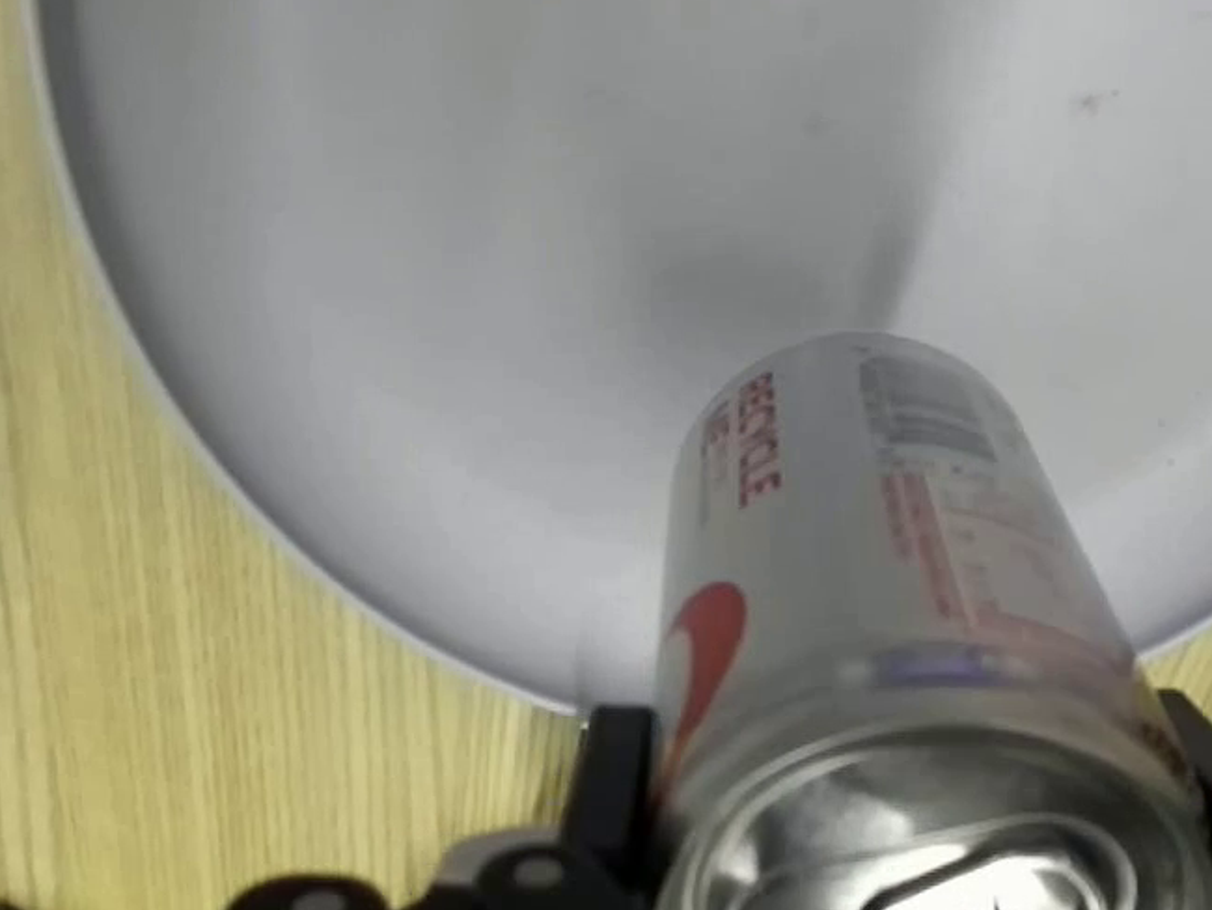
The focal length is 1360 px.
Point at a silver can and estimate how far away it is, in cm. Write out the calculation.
Location: (931, 806)
Edges: (659, 706), (1156, 706)
Size in pixels = 1156 - 659 = 497 px
Real size ≈ 5.2 cm
Depth = focal length * real size / size in pixels = 1360 * 5.2 / 497 = 14.2 cm
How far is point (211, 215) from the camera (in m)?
0.238
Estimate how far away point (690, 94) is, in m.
0.235
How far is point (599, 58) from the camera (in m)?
0.231
